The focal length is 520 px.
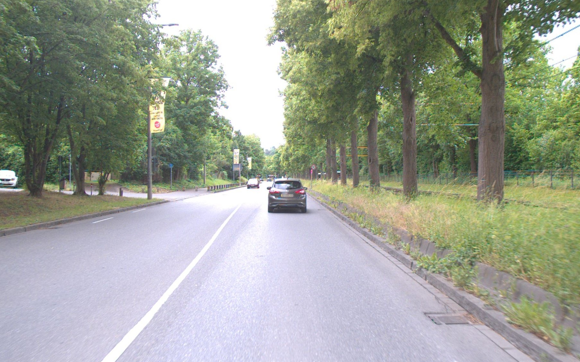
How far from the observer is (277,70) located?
2929 cm

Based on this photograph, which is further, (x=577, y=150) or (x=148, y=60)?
(x=577, y=150)

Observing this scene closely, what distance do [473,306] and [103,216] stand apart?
62.6 ft

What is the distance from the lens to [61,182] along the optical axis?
161ft

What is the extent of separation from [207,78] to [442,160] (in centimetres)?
2921

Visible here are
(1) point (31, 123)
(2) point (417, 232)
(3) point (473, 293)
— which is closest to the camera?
(3) point (473, 293)

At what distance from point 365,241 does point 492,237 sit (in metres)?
5.70

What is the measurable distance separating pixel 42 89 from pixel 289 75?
10.7 meters

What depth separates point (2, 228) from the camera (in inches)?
598

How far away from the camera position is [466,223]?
846 centimetres

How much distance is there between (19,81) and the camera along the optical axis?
20744 mm

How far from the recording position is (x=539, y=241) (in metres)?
5.83

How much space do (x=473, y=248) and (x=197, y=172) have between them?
71.7 m

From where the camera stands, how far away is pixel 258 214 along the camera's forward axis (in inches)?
888

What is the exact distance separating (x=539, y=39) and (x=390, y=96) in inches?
588

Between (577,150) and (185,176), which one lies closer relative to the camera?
(577,150)

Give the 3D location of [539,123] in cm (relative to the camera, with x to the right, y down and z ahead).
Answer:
(1920, -421, 3949)

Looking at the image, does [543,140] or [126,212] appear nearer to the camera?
[126,212]

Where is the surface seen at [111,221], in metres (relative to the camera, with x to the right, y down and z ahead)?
(-6.69, 1.43, 19.49)

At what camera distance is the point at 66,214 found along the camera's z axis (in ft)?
65.9

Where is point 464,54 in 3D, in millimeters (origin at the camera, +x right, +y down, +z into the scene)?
(4442, -3084, 13122)

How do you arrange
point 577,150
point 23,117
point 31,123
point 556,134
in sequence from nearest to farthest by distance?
point 23,117 < point 31,123 < point 577,150 < point 556,134

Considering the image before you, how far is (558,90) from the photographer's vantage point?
135 ft
